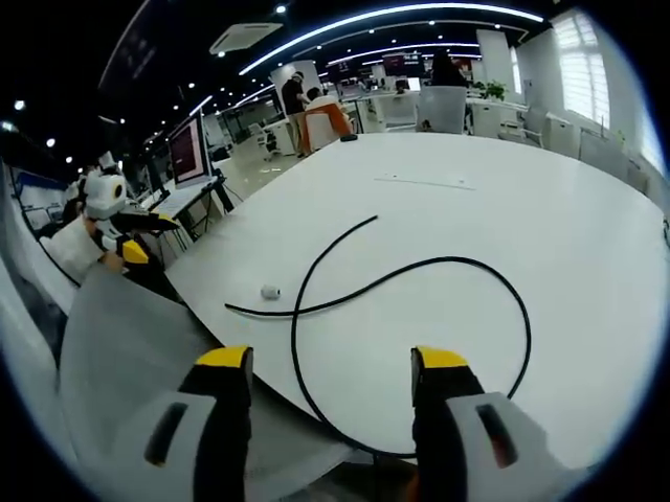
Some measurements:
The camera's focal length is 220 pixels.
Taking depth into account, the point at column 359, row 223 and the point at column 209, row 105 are 572.3 centimeters apart.
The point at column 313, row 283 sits 37.1 centimeters from the camera.
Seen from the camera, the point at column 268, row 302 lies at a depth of 36.4 centimeters.
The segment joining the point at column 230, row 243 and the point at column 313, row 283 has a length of 32.0 centimeters.
